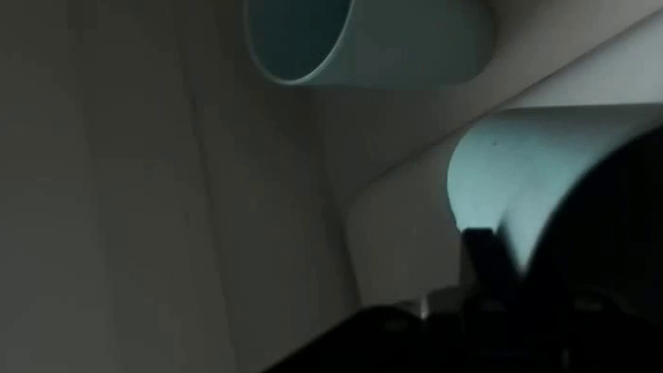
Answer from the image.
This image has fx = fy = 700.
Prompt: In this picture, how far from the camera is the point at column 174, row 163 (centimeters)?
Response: 47.6 centimeters

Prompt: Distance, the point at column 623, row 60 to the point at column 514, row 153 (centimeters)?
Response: 20.3 centimeters

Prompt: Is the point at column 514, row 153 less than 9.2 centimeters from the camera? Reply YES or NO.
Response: NO

